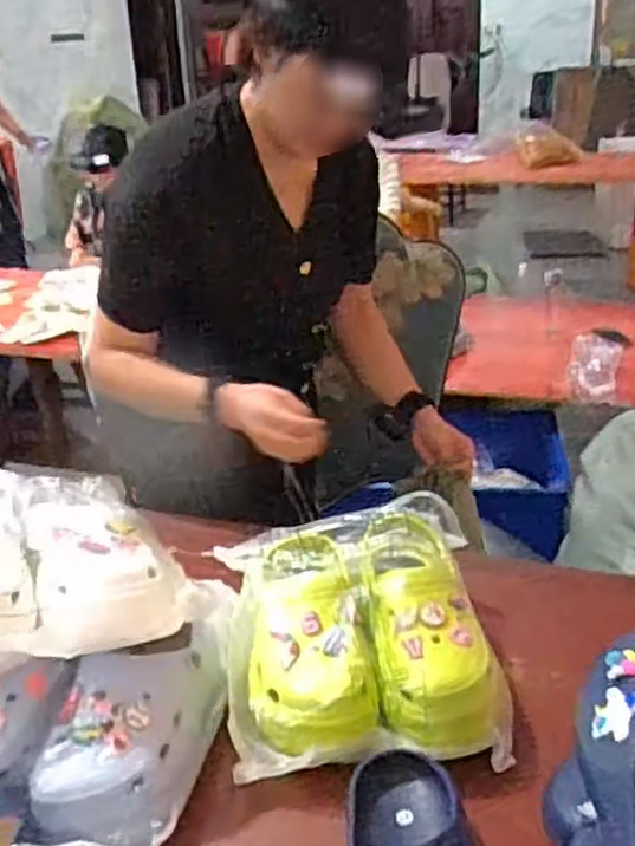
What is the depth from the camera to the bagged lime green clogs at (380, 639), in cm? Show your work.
Opposite edges: (226, 672), (506, 674)
Physical size across the view ≈ 27.5 cm
Apparent size = √((506 − 226)² + (674 − 672)²) = 280 px
Focal length ≈ 870 px
Depth = focal length × physical size ÷ apparent size = 870 × 27.5 ÷ 280 = 85.4 cm
